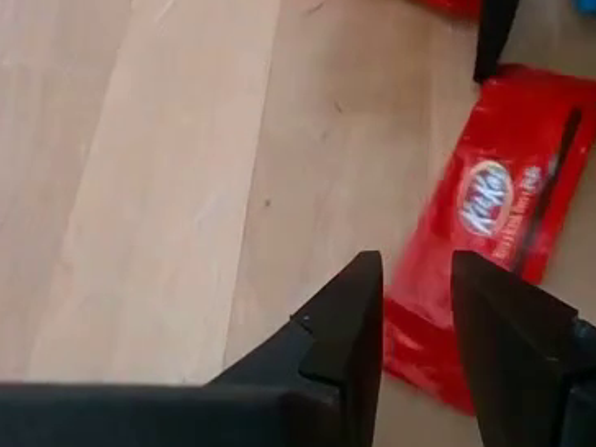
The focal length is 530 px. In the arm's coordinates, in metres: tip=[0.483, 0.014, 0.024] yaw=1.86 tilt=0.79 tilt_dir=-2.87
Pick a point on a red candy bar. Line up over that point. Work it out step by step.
Red candy bar: pixel (493, 213)
Spot straight below the gripper: (411, 304)
Gap right in the picture ≈ 0.020 m
Gap up in the picture ≈ 0.020 m
Picture right, in the arm's axes = (cos(yaw), sin(yaw)) = (cos(1.86), sin(1.86)) = (-0.285, 0.958)
Picture up, in the arm's axes = (-sin(yaw), cos(yaw)) = (-0.958, -0.285)
Move = gap right × picture right + gap up × picture up = 0.020 × (-0.285, 0.958) + 0.020 × (-0.958, -0.285) = (-0.025, 0.013) m
Goal = tip + move = (0.483, 0.014) + (-0.025, 0.013) = (0.458, 0.027) m
Length of the move = √((-0.025)² + 0.013²) = 0.028 m
Lined up before moving (within 0.02 m)? 0.028 ≥ 0.02, so no
